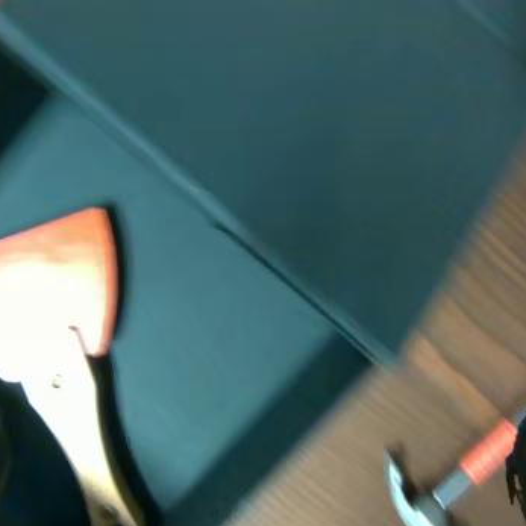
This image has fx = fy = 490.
Going straight to the orange scraper at (20, 294) from the hammer at (422, 508), does the wrist move toward the image's right or left side?
left
In the camera's view, should the gripper head right or left to get from the orange scraper at (20, 294) to the hammer at (422, 508)?
right
